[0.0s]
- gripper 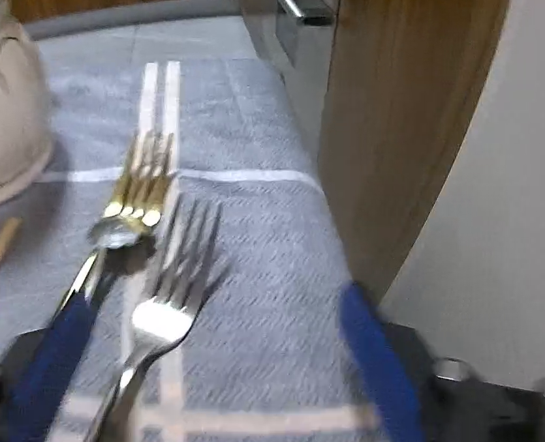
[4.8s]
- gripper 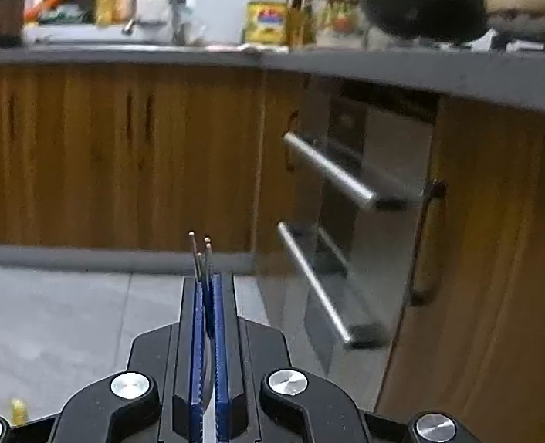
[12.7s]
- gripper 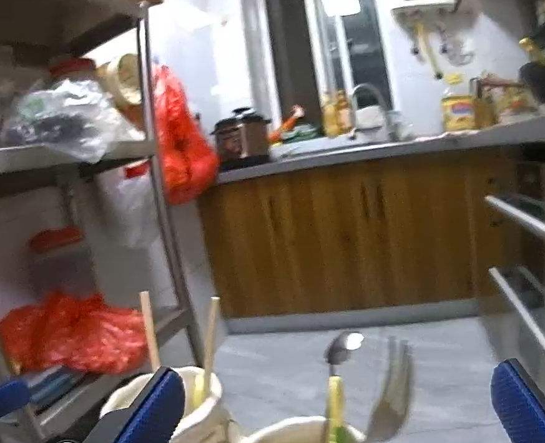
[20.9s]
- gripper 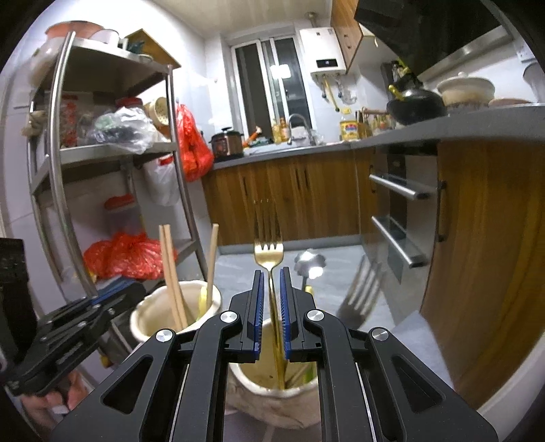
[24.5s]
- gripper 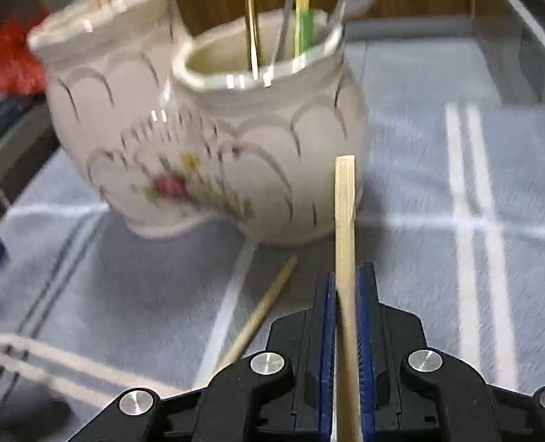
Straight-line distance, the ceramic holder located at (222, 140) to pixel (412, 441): 14 cm.
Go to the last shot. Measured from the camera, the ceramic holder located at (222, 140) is 18 cm away.
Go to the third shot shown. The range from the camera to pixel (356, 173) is 153 cm.
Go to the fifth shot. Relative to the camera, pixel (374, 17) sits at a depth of 146 cm.
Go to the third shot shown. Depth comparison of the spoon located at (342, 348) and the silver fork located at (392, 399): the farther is the spoon.
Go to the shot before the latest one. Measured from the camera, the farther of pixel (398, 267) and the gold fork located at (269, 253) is pixel (398, 267).
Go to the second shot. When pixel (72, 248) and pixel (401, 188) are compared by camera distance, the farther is pixel (72, 248).
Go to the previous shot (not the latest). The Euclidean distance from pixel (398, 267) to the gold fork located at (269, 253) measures 75 cm.
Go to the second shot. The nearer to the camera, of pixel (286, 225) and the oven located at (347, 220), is the oven located at (347, 220).
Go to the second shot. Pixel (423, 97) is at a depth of 54 cm.
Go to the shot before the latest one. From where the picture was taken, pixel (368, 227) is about 125 cm away.
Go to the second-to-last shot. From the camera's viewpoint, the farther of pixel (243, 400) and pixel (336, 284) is pixel (336, 284).
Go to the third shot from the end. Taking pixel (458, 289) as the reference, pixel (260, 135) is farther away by 34 cm.
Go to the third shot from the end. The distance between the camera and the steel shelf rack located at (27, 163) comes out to 55 cm.
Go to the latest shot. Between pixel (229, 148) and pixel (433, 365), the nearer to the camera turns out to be pixel (433, 365).
